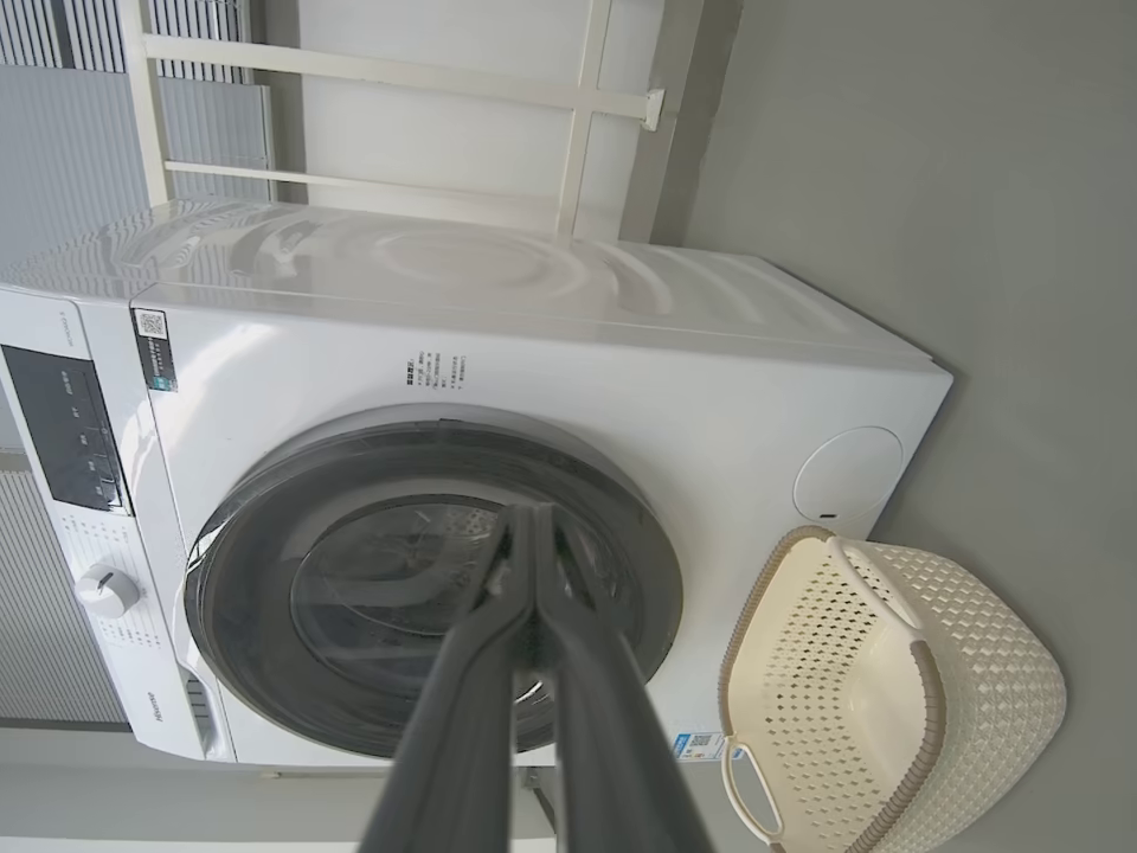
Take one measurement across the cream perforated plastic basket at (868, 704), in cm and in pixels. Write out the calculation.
Physical span: about 27.5 cm
Endpoints: (723, 672), (1045, 744)
Apparent span = sqrt((1045 - 723)^2 + (744 - 672)^2) = 330 px
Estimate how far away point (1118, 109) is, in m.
0.368
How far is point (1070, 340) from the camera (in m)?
0.401
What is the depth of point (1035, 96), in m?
0.430
